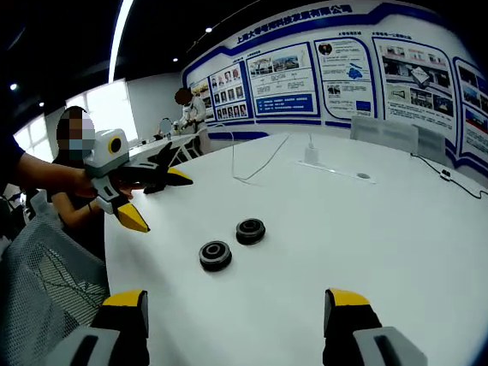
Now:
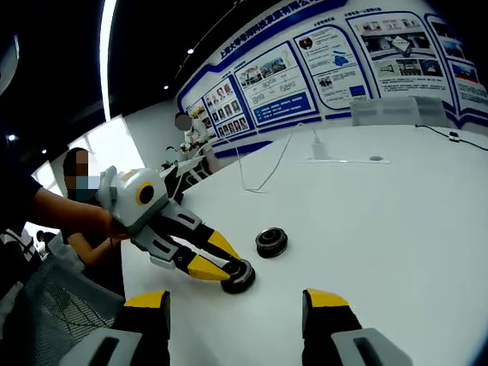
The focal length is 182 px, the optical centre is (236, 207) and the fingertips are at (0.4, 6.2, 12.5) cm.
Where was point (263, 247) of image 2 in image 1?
[242, 234]
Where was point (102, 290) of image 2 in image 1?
[82, 251]
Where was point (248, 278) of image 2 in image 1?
[225, 260]
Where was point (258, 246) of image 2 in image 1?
[237, 233]
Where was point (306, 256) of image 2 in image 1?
[280, 250]
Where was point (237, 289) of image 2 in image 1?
[213, 267]
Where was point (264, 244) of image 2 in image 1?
[244, 232]
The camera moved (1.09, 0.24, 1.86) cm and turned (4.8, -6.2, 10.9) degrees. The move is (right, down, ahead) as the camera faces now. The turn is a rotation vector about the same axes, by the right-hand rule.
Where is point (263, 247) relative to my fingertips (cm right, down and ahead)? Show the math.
Same point in image 1: (242, 234)
Lens distortion: small
Without the rotation = (242, 234) rotated by (-4.8, 6.2, -10.9) degrees = (269, 247)
Shift in x = 269 − 263 = 6 px, too small to triangulate
Estimated depth ≈ 23.0 cm
Right of the camera ≈ 3.5 cm
Down from the camera ≈ 5.2 cm
Offset = (right, down, depth) − fingertips = (3.5, 5.2, 23.0) − (0.4, 6.2, 12.5) = (3.1, -1.0, 10.5) cm
Between the fingers? no
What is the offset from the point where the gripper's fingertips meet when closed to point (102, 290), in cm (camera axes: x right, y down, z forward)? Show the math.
Same point in image 1: (82, 251)
Lens distortion: too large to triangulate
Estimated depth ≈ 22.3 cm
Right of the camera ≈ -22.9 cm
Down from the camera ≈ 14.2 cm
Offset = (right, down, depth) − fingertips = (-22.9, 14.2, 22.3) − (0.4, 6.2, 12.5) = (-23.3, 8.0, 9.8) cm
Between the fingers? no
